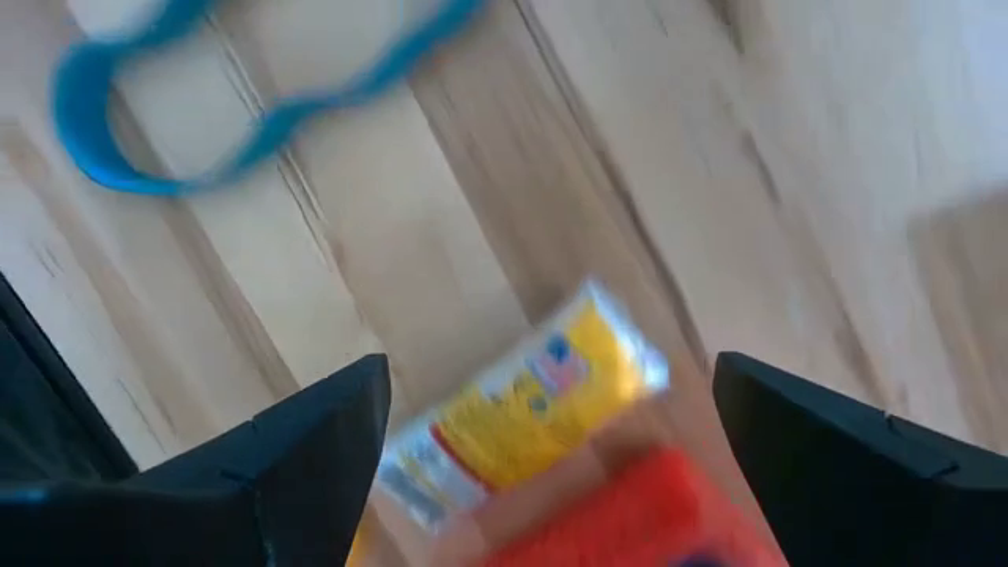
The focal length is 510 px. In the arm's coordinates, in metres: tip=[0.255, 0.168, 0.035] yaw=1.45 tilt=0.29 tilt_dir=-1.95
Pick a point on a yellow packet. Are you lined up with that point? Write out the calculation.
Yellow packet: pixel (586, 367)
Spot straight below the gripper: (579, 332)
Gap right in the image: about 0.002 m
Gap up in the image: about -0.010 m
Image right, in the arm's axes = (cos(yaw), sin(yaw)) = (cos(1.45), sin(1.45)) = (0.121, 0.993)
Image up, in the arm's axes = (-sin(yaw), cos(yaw)) = (-0.993, 0.121)
Move = gap right * image right + gap up * image up = 0.002 * (0.121, 0.993) + (-0.010) * (-0.993, 0.121) = (0.010, 0.001) m
Target = tip + move = (0.255, 0.168) + (0.010, 0.001) = (0.265, 0.169) m
Distance to move = sqrt(0.010^2 + 0.001^2) = 0.010 m
Lined up (within 0.02 m)? 0.010 < 0.02, so yes
